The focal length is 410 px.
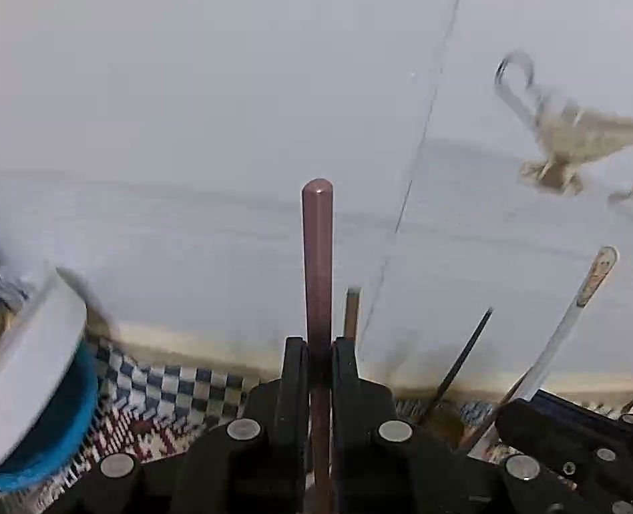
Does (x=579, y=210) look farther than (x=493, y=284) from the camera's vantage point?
No

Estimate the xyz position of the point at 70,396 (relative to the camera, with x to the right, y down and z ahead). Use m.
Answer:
(-0.204, 0.117, 0.283)

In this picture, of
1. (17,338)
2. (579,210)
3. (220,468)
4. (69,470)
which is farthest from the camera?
(69,470)

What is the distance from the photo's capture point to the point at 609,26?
17.1cm

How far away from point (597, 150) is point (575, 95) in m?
0.046

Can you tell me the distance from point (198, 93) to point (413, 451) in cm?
22.2

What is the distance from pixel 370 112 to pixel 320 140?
0.035 meters

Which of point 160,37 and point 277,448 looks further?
point 160,37

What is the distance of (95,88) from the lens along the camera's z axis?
8.73 inches

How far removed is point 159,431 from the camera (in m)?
0.328

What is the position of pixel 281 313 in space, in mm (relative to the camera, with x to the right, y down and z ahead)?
(-29, 46, 333)

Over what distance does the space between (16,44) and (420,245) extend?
323mm

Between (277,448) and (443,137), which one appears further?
(443,137)

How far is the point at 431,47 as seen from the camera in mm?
199

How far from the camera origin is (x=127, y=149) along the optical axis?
0.249m

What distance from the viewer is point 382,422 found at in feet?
0.273

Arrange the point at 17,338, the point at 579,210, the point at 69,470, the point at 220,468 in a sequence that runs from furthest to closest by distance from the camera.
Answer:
the point at 69,470 > the point at 579,210 > the point at 17,338 > the point at 220,468

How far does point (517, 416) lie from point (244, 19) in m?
0.229

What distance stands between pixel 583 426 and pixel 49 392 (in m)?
0.270

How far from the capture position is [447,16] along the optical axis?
0.187m

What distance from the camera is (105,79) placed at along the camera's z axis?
218 mm

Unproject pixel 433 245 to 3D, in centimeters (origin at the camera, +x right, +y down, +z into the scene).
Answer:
(8.2, -0.8, 28.1)

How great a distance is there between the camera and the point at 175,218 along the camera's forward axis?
28.1cm
